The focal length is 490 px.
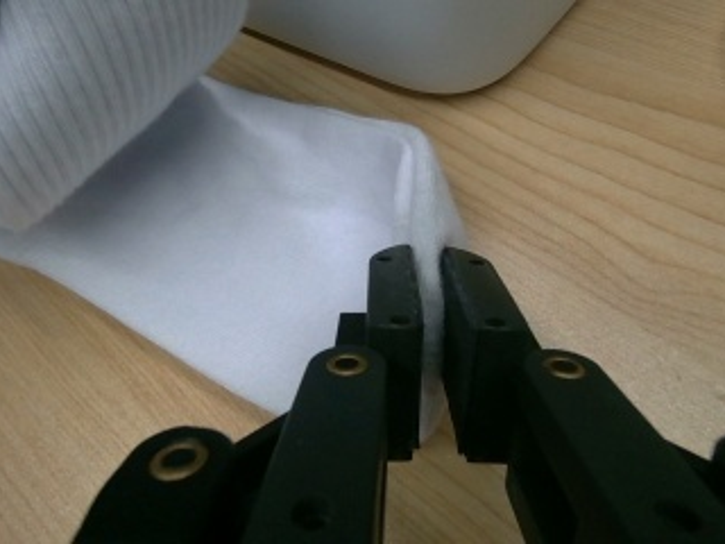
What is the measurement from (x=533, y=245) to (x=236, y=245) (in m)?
0.08

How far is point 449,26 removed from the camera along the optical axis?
13.7 cm

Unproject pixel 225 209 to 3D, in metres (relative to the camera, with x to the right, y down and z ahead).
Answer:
(-0.040, -0.018, 0.147)

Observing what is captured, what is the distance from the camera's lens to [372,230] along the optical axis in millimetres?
127

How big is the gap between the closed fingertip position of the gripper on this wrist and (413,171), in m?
0.03

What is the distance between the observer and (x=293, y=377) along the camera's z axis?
0.11m

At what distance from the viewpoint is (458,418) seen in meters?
0.08

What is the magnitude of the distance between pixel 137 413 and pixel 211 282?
0.04 metres

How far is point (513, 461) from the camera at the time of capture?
7.4 centimetres

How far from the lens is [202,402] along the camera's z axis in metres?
0.12

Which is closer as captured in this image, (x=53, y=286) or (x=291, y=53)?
(x=53, y=286)

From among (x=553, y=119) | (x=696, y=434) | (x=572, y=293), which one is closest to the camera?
(x=696, y=434)

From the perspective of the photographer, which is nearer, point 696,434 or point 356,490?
point 356,490

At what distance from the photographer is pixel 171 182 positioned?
0.521ft

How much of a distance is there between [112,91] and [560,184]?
0.12 m

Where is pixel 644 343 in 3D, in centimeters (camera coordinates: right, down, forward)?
(6.7, 1.7, 11.4)

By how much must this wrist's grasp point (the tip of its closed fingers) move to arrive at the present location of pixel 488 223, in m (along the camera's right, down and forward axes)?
(0.021, -0.020, 0.025)

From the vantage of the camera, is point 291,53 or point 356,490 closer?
point 356,490

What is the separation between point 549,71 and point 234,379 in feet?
0.46

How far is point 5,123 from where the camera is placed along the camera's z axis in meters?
0.10

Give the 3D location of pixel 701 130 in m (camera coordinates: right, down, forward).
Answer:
(0.100, -0.042, 0.140)

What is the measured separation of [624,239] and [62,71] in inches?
5.39

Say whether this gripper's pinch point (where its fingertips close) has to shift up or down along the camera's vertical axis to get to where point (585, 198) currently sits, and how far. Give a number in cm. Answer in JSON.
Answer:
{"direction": "up", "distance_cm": 2.7}

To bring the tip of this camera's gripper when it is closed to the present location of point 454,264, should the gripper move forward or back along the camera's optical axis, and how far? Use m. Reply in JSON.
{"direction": "back", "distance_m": 0.018}

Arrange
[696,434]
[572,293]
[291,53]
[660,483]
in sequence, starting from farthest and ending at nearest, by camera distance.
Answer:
[291,53] > [572,293] > [696,434] > [660,483]

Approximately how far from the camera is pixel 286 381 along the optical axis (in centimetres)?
10.6

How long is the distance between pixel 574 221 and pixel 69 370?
144 millimetres
